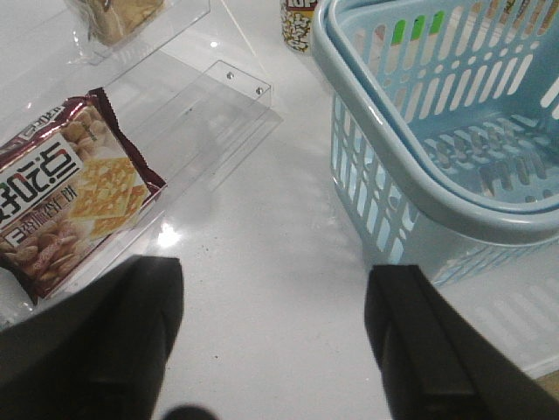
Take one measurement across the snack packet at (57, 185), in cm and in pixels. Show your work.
Actual size ≈ 11.1 cm
Edge pixels: (18, 134), (101, 242)
Size in pixels = √((101 - 18)² + (242 - 134)²) = 136 px
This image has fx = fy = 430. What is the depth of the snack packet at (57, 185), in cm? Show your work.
Depth = focal length · actual size / size in pixels = 430 · 11.1 / 136 = 35.1 cm
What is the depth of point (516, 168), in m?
0.46
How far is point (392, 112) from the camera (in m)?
0.26
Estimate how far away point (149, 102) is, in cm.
51.8
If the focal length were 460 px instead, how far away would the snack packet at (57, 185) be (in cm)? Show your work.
Depth = focal length · actual size / size in pixels = 460 · 11.1 / 136 = 37.5 cm
